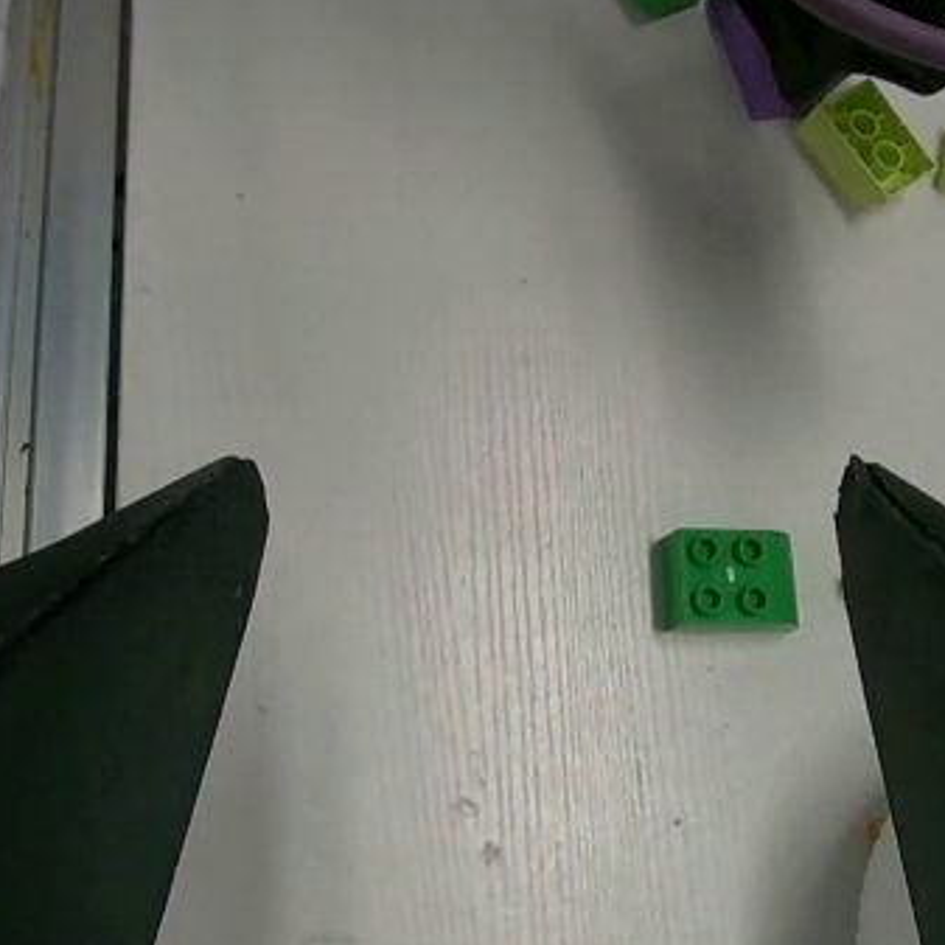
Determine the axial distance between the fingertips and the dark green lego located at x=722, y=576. 9.3 centimeters
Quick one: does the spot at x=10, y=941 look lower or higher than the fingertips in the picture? lower
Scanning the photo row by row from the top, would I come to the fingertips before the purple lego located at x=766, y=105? no
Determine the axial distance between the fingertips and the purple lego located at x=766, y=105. 28.5 centimeters
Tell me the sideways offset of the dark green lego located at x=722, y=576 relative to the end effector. 4.7 centimeters to the right
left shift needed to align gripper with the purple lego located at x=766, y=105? no
